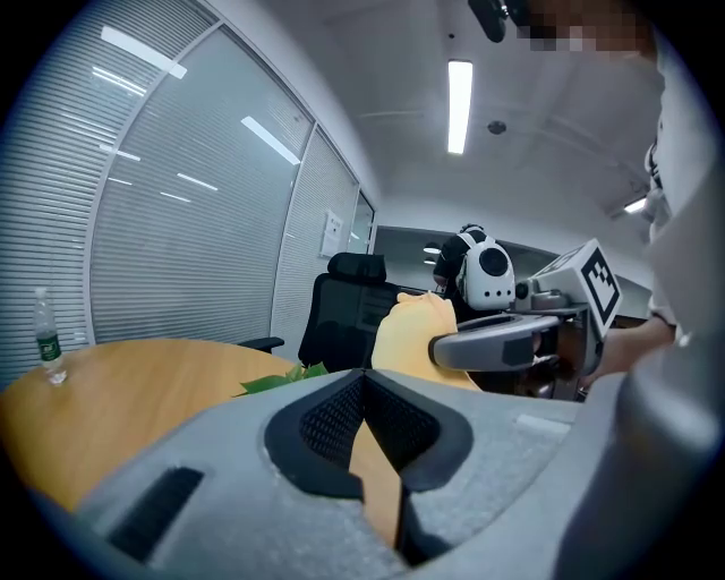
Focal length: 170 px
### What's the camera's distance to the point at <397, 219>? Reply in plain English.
The range from the camera to the point at <397, 219> is 122.6 inches.

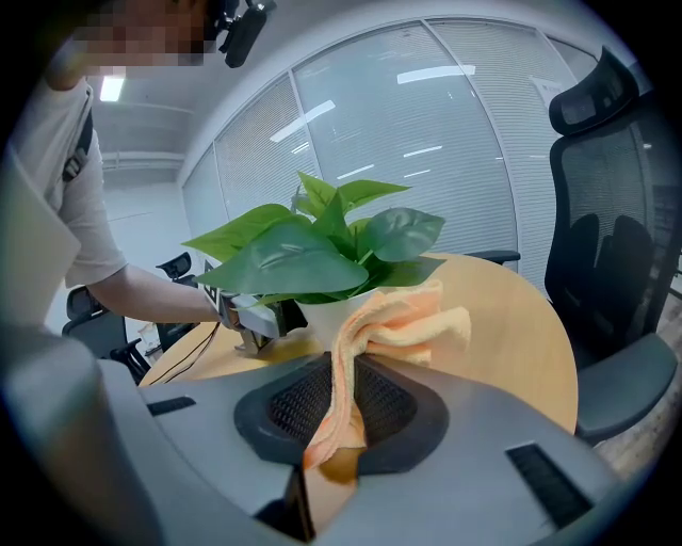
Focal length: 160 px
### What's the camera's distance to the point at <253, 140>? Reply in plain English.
The range from the camera to the point at <253, 140> is 42.0 inches.

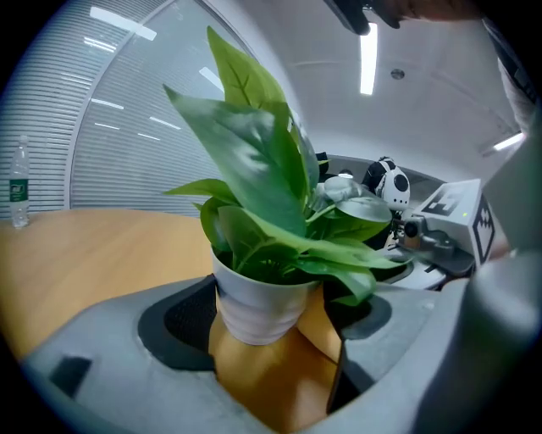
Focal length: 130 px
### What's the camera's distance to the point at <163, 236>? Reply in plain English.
The range from the camera to the point at <163, 236> is 11.0 inches.

